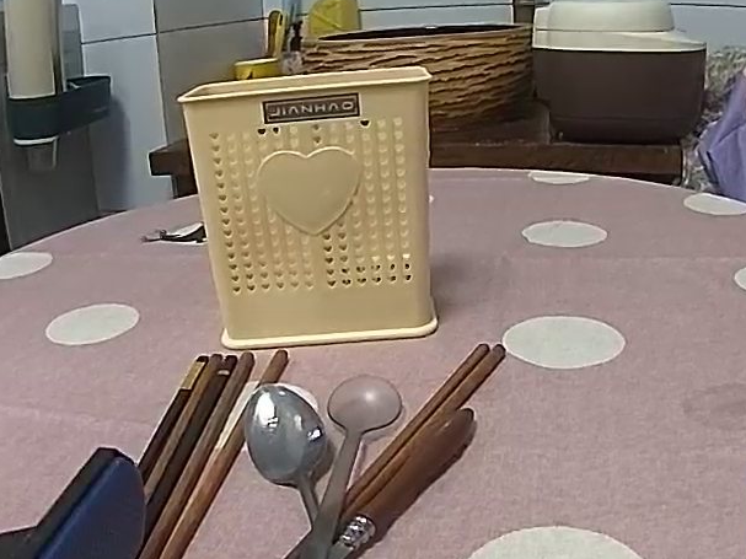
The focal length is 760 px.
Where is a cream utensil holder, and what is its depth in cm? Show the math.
Position in the image: (311, 172)
Edges: (202, 216), (427, 200)
Span in pixels = sqrt((427 - 202)**2 + (216 - 200)**2) = 226 px
True span ~ 13.0 cm
Depth = focal length * true span / span in pixels = 760 * 13.0 / 226 = 43.7 cm
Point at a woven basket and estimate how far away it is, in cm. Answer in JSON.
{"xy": [482, 66], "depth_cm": 105.3}
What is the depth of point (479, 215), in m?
0.685
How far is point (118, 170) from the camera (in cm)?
120.5
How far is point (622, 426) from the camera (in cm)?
34.5
